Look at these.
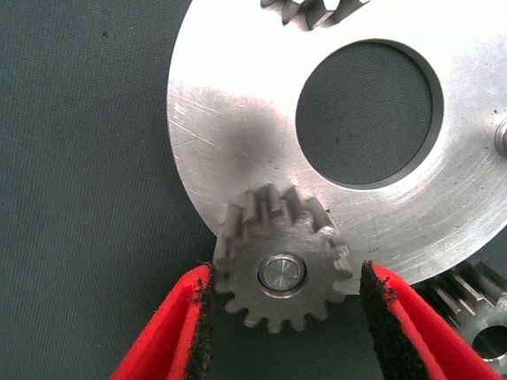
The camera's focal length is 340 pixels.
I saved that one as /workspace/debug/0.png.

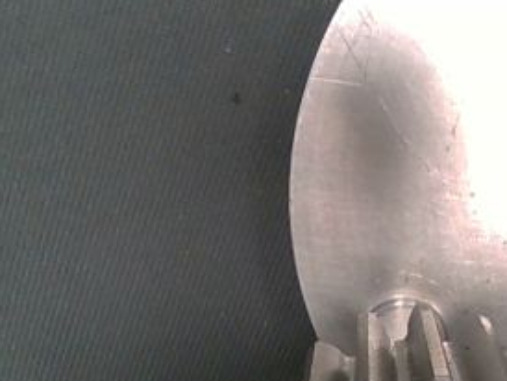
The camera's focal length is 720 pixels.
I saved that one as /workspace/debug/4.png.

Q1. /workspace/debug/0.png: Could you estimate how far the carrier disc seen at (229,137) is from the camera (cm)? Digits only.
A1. 11.6

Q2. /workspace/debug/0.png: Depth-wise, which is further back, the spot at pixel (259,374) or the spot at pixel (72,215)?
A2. spot at pixel (259,374)

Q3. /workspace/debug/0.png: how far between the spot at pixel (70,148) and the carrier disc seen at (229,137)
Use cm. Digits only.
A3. 5.8

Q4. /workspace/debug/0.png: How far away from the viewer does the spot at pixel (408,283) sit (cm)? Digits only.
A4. 13.1

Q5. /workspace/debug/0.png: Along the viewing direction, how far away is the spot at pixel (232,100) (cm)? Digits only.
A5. 11.3

